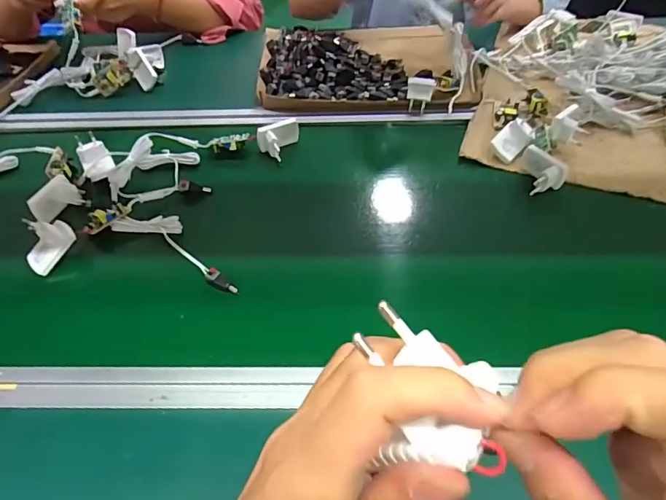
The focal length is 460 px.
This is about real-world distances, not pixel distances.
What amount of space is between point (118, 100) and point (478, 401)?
0.84 m

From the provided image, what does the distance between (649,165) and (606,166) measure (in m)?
0.06

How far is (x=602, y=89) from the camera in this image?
72.7 centimetres

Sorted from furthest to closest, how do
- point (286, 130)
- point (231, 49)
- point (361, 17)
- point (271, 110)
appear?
point (361, 17), point (231, 49), point (271, 110), point (286, 130)

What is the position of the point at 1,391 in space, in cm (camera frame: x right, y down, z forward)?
(-31.5, 13.4, 44.1)

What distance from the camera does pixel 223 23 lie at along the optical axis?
3.026 ft

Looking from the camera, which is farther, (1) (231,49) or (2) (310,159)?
(1) (231,49)

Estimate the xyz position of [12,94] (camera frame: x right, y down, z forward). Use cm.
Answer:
(-52.5, -25.5, 75.9)

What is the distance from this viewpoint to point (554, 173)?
0.58m

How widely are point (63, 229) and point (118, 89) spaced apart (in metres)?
0.36

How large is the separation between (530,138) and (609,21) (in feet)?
1.34

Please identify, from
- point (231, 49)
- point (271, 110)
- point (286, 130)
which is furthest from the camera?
point (231, 49)

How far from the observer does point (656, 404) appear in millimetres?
107

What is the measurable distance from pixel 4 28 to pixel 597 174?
110.0 centimetres

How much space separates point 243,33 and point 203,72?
119mm

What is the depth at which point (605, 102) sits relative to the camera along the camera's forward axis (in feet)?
2.18

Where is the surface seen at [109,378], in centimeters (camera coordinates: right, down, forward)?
(-22.2, 12.8, 46.0)

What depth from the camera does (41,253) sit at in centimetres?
53.6

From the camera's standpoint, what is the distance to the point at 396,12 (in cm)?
99.6

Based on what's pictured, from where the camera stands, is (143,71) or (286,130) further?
(143,71)

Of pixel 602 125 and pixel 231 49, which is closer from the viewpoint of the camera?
pixel 602 125

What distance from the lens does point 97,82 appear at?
30.38 inches

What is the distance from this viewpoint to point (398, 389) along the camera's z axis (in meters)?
0.13
